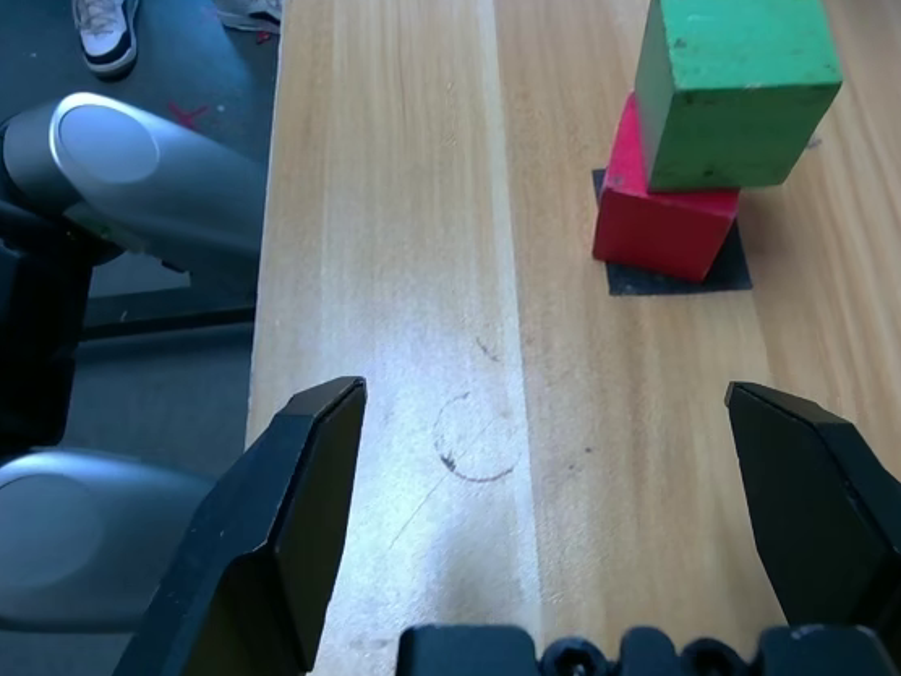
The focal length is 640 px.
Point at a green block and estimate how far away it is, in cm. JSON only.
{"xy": [738, 75], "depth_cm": 16.0}
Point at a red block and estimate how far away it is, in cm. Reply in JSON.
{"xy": [670, 234], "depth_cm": 20.6}
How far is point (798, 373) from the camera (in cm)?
20.9
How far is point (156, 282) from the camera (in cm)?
107.1
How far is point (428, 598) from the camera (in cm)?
18.8
